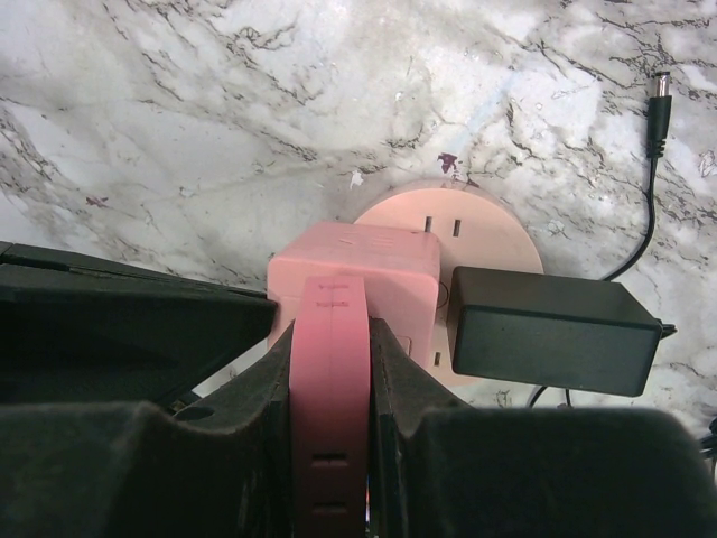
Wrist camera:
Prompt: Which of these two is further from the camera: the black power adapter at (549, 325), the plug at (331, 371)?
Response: The black power adapter is more distant.

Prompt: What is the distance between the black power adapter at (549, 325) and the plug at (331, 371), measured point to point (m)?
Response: Somewhere around 0.093 meters.

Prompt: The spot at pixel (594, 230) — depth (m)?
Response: Roughly 0.213 meters from the viewpoint.

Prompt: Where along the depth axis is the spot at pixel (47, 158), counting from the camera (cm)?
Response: 24.9 centimeters, roughly.

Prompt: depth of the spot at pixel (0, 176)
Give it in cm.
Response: It's roughly 25.8 centimeters from the lens.

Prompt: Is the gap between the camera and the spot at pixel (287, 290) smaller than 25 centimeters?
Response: Yes

